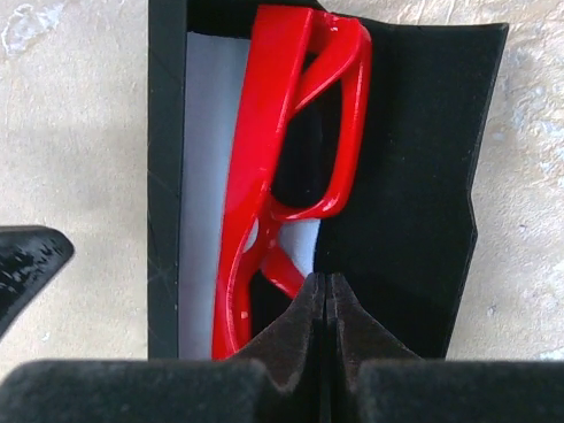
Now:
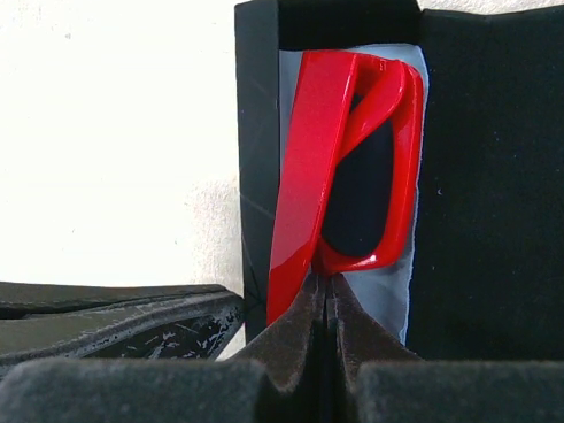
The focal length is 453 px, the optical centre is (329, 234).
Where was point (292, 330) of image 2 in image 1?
on the gripper
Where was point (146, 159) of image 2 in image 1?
[0, 152]
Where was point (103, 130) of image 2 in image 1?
out of view
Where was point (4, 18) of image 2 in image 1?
out of view
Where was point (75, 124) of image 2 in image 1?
out of view
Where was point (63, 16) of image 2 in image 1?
out of view
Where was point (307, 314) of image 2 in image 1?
on the gripper
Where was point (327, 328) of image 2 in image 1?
on the gripper
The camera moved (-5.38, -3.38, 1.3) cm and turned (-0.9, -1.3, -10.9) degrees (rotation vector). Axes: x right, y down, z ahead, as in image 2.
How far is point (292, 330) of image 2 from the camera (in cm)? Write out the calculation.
Match in image 1: it moves with the camera, so can't triangulate
Depth ≈ 9.5 cm
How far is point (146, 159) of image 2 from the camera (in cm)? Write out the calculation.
Match in image 1: (0, 152)
Lens distortion: too large to triangulate
Depth ≈ 18.0 cm
